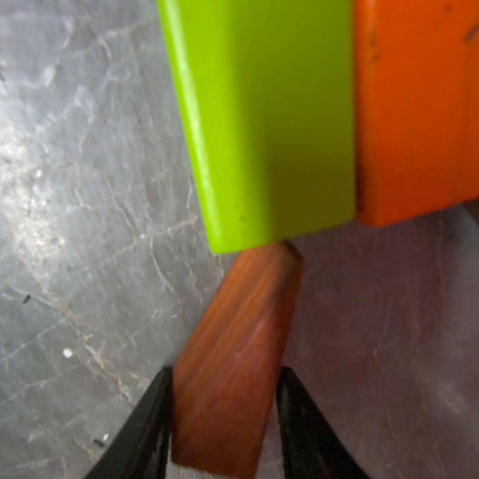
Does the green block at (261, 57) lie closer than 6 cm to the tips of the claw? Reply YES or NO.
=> NO
